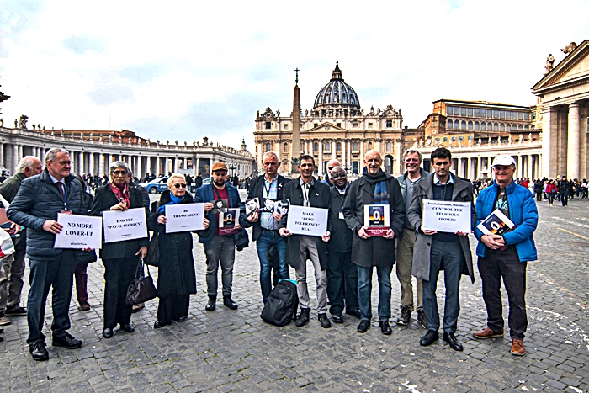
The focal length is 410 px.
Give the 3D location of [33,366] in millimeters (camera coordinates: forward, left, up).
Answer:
(4109, 2597, -1689)

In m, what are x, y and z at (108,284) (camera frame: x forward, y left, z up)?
(5.10, 2.29, -1.09)

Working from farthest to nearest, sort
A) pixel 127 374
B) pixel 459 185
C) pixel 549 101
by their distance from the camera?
1. pixel 549 101
2. pixel 459 185
3. pixel 127 374

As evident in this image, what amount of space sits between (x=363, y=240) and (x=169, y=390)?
107 inches

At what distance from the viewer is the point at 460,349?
4.50 m

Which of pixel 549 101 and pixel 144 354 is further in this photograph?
pixel 549 101

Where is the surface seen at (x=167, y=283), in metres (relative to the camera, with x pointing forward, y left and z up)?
(5.36, 1.64, -1.12)

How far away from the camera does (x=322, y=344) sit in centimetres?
469

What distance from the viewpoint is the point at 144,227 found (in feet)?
17.1

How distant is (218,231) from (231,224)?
0.72 ft

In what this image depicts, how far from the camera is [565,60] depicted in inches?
1389

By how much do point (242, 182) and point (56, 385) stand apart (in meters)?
61.4

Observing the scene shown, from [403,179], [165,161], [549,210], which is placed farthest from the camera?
[165,161]

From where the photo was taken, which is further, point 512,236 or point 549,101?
point 549,101

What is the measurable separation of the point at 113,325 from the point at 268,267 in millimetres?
2087

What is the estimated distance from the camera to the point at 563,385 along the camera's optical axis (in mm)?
3691

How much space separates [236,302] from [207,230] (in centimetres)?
128

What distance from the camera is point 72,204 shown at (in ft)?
15.5

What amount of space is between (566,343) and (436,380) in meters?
1.93

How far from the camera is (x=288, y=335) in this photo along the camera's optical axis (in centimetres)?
497

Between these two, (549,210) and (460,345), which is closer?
(460,345)

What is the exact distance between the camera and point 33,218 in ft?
14.3

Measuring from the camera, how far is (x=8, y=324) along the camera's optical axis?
5.27 meters
